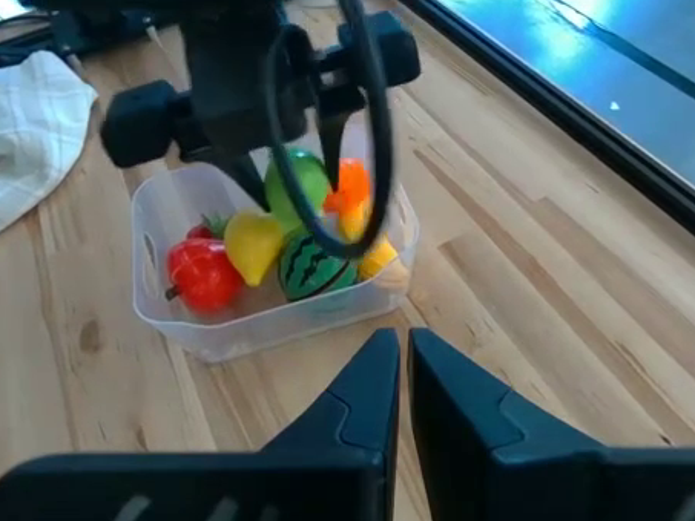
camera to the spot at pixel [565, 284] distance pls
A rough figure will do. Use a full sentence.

The range from the camera to the spot at pixel [565, 284] is 39cm.

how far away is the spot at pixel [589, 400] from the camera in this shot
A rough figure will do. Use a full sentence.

The z-distance from the camera to the spot at pixel [589, 400] is 33cm.

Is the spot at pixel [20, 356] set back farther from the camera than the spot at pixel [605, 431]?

Yes

